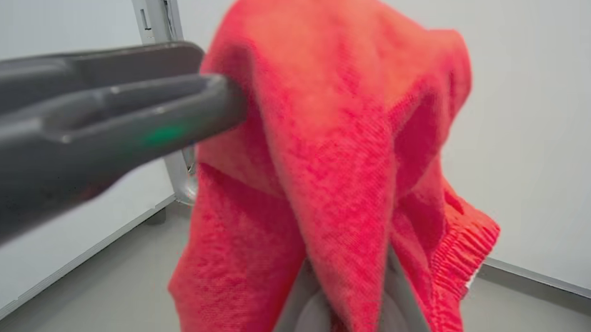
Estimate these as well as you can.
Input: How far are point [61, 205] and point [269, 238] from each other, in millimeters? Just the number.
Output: 50
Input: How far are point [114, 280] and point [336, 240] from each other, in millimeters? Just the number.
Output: 781
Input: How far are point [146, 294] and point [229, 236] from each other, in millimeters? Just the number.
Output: 682
